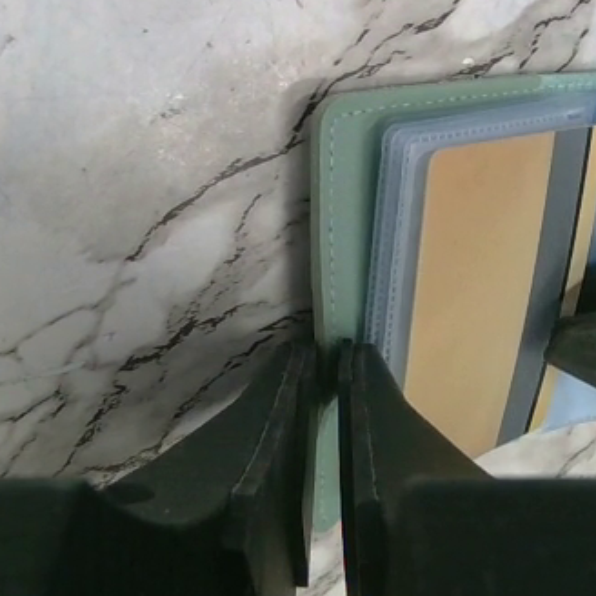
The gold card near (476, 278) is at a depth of 15.9cm.
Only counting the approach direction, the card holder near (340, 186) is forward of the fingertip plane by 1.9cm.
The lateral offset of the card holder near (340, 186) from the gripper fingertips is 0.2cm right.
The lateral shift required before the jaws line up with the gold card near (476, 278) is 3.2cm right.
